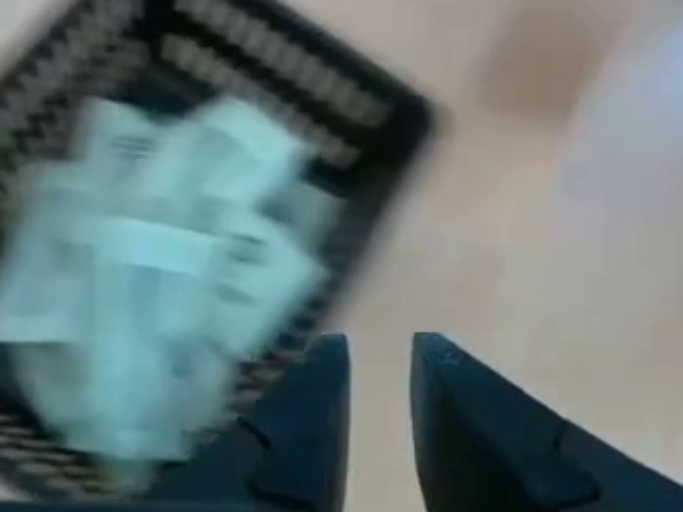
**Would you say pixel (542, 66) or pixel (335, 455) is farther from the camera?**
pixel (542, 66)

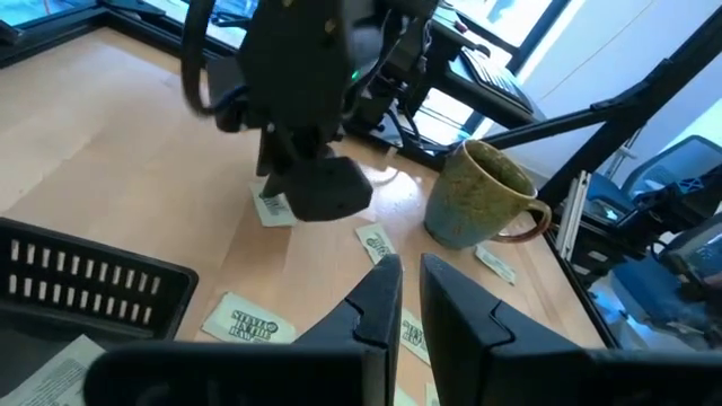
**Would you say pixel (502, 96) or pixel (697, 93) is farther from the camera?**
pixel (697, 93)

